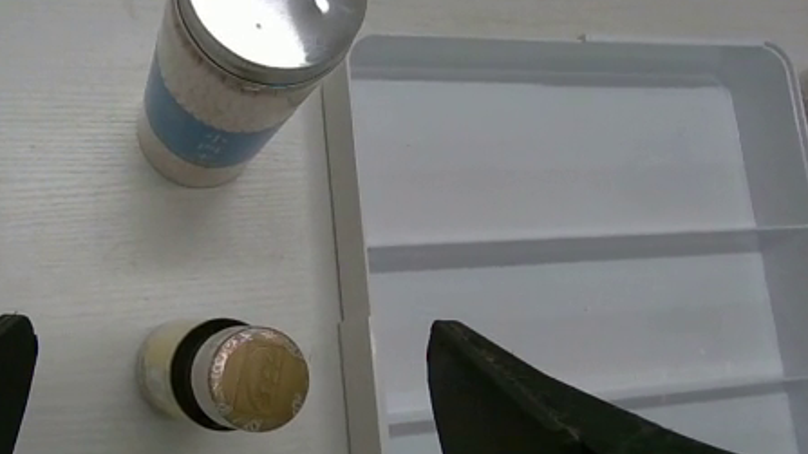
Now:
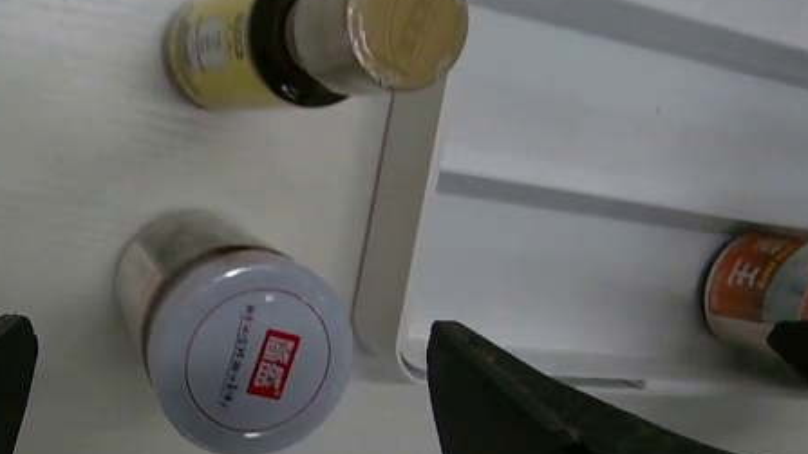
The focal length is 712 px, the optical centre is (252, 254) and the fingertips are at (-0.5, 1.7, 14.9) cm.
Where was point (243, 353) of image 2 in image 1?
out of view
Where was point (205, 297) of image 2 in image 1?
out of view
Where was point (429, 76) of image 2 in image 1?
[288, 413]
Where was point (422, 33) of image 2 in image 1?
[273, 385]
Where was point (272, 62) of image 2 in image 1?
[190, 406]
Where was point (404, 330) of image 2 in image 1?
out of view
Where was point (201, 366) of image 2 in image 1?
out of view
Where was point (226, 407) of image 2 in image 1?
out of view
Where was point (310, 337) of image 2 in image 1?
out of view
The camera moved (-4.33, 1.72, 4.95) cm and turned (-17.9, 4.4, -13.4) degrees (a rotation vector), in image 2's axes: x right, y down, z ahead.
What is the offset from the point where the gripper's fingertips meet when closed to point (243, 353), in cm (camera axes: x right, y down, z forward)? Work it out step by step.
In image 1: out of view, so can't triangulate
Estimated depth ~ 20.5 cm
Right of the camera = (x - centre x) * depth / focal length = (243 - 252) * 20.5 / 712 = -0.3 cm
Down from the camera = (y - centre y) * depth / focal length = (353 - 254) * 20.5 / 712 = 2.9 cm
From the fingertips = (right, down, depth) - fingertips = (-0.3, 2.9, 20.5) - (-0.5, 1.7, 14.9) = (0.2, 1.2, 5.6) cm
Between the fingers? no
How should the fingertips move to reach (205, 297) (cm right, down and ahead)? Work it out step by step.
In image 1: out of view, so can't triangulate
Estimated depth ~ 20.0 cm
Right of the camera = (x - centre x) * depth / focal length = (205 - 252) * 20.0 / 712 = -1.3 cm
Down from the camera = (y - centre y) * depth / focal length = (297 - 254) * 20.0 / 712 = 1.2 cm
From the fingertips = (right, down, depth) - fingertips = (-1.3, 1.2, 20.0) - (-0.5, 1.7, 14.9) = (-0.8, -0.5, 5.1) cm
Between the fingers? no
